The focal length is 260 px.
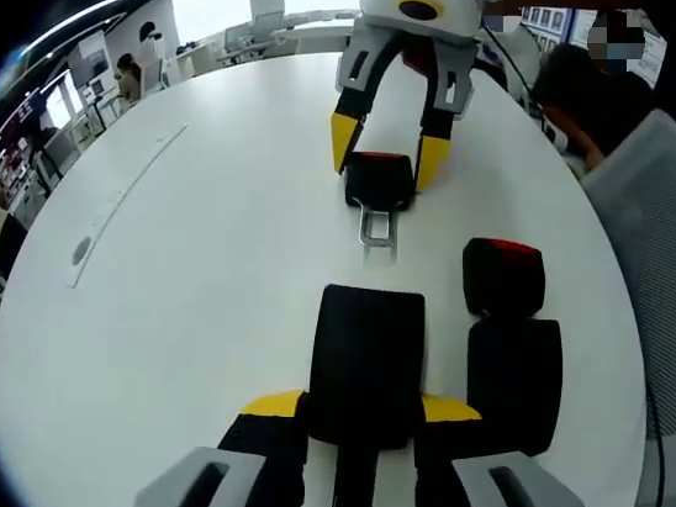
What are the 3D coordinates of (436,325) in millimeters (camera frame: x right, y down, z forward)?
(58, 42, 142)

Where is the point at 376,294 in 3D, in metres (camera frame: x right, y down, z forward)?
(0.018, 0.019, 0.122)

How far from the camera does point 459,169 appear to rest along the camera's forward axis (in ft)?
0.733

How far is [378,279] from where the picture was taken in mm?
162

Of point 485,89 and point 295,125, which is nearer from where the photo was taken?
point 295,125

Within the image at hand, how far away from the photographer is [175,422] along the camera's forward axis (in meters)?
0.114

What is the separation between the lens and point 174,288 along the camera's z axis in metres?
0.168

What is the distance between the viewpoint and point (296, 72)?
44.1 cm

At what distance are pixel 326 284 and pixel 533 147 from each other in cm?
32.9

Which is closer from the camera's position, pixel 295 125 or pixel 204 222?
pixel 204 222

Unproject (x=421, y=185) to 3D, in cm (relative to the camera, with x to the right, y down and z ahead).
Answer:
(6.5, -5.5, 19.6)

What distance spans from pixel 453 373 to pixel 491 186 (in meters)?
0.174

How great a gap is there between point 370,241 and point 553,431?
16.3cm

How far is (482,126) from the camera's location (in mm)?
280

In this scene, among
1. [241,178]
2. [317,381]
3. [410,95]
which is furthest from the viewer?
[410,95]

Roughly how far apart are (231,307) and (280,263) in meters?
0.045

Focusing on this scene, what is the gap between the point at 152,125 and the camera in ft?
1.259

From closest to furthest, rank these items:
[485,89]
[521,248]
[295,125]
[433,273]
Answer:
[521,248], [433,273], [295,125], [485,89]

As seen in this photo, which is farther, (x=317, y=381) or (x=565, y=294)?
(x=565, y=294)

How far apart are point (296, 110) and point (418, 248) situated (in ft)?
0.852

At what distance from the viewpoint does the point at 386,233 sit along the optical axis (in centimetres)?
18.0

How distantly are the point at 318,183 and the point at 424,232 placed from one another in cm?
9.8

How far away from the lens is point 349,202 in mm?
195
